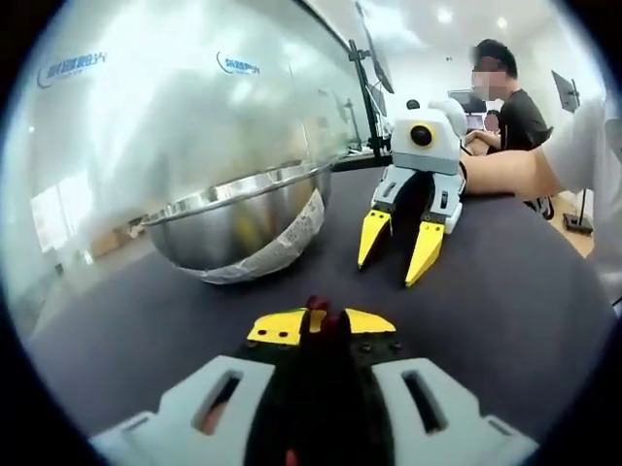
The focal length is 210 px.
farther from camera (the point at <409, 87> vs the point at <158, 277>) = point at <409, 87>
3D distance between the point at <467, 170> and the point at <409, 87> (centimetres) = 347.8
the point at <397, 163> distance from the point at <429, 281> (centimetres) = 13.7
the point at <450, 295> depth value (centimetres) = 12.0
